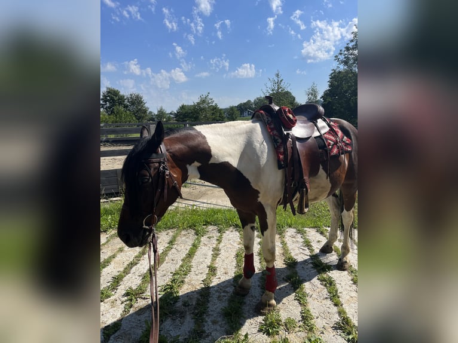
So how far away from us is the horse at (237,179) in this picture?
187 cm.
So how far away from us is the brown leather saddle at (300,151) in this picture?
201 cm.
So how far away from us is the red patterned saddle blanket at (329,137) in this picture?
221 cm.
